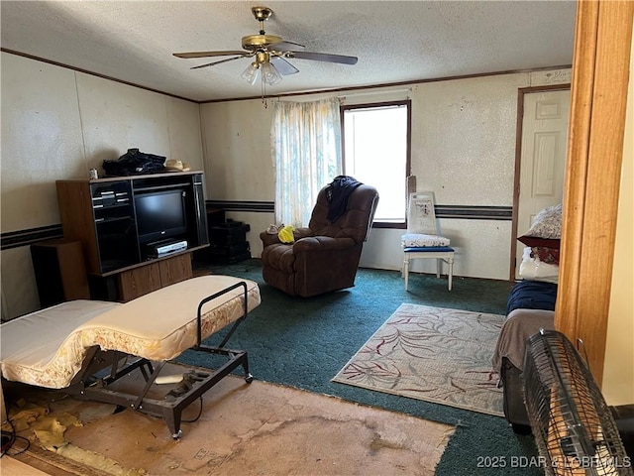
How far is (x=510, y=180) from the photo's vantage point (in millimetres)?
4473

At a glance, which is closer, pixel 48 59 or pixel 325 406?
pixel 325 406

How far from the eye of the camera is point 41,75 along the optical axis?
3.82 metres

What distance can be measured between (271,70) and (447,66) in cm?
199

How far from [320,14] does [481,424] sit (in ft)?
8.55

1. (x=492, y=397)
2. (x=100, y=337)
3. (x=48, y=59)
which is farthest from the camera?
(x=48, y=59)

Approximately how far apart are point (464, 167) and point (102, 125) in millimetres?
3877

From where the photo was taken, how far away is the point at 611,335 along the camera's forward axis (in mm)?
917

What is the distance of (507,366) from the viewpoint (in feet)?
6.51

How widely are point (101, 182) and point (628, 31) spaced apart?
13.1 feet

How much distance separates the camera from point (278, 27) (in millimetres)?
3029

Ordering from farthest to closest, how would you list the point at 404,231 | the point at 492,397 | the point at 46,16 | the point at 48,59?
the point at 404,231
the point at 48,59
the point at 46,16
the point at 492,397

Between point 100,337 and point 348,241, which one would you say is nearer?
point 100,337

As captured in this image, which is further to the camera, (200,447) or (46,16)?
(46,16)

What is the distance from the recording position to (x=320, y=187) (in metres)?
5.32

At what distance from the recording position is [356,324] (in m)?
3.53

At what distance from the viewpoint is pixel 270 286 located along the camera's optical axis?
14.8 feet

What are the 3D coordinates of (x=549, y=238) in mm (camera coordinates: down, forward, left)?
(3, 2719, -1477)

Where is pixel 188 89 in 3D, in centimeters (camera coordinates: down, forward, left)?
(-178, 514, 154)

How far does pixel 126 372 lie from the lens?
8.27 feet

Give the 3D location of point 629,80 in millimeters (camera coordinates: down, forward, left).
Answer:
(-300, 816, -597)

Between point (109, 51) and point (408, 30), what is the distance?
2.48m

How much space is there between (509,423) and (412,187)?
10.4 feet
